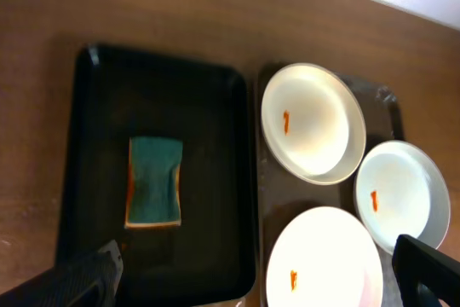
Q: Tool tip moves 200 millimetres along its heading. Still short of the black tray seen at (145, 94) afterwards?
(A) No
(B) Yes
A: B
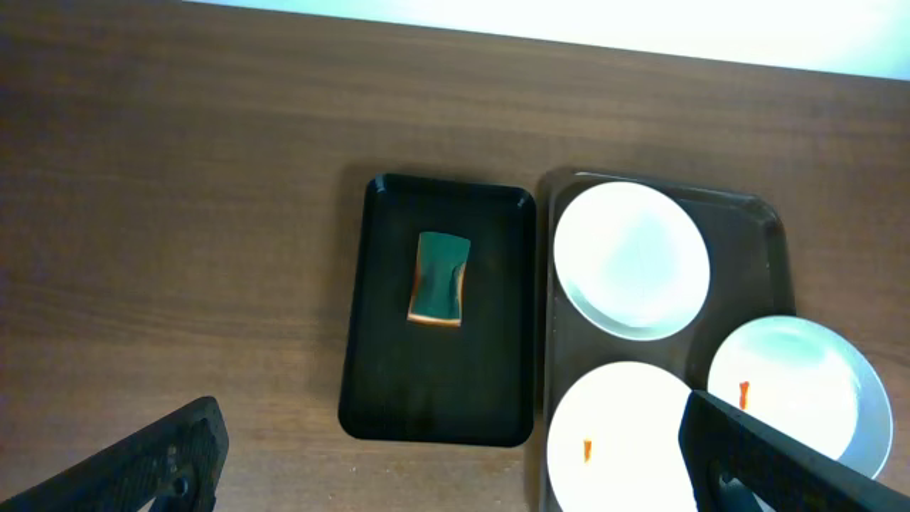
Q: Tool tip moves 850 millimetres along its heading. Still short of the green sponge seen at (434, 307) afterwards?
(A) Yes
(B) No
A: B
